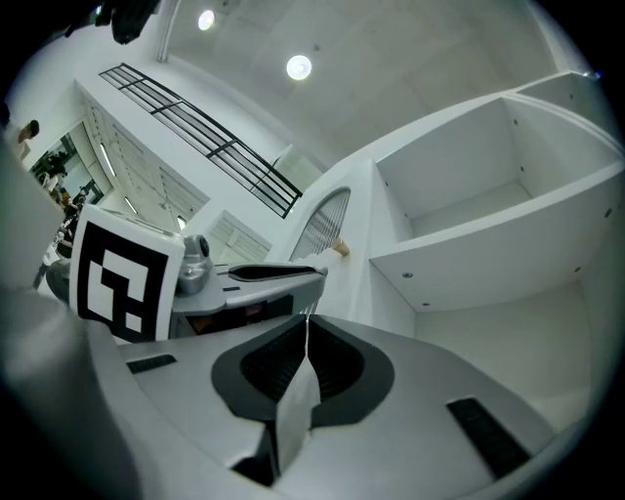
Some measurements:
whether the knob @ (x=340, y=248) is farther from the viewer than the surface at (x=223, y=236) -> no
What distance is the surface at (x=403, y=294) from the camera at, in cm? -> approximately 23.2 centimeters
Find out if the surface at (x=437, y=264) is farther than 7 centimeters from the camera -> yes
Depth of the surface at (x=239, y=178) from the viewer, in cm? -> approximately 204.0 centimeters
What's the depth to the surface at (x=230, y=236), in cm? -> approximately 245.4 centimeters
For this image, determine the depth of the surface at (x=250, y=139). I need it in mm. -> approximately 2510 millimeters
